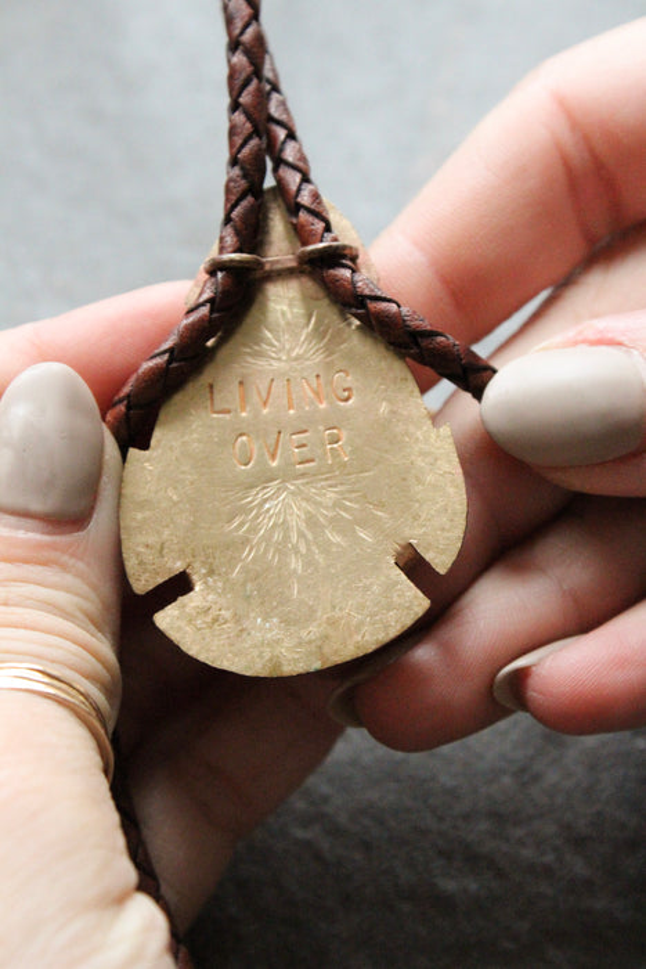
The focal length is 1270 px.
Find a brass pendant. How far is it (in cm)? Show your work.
Location: (292, 486)
Opposite edges: (263, 673), (334, 212)
Apparent size = √((334 - 263)² + (673 - 212)²) = 466 px
True size ≈ 4.7 cm
Distance from the camera = focal length · true size / apparent size = 1270 · 4.7 / 466 = 12.8 cm
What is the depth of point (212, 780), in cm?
15.0
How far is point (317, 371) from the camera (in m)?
0.130
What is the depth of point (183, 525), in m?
0.127
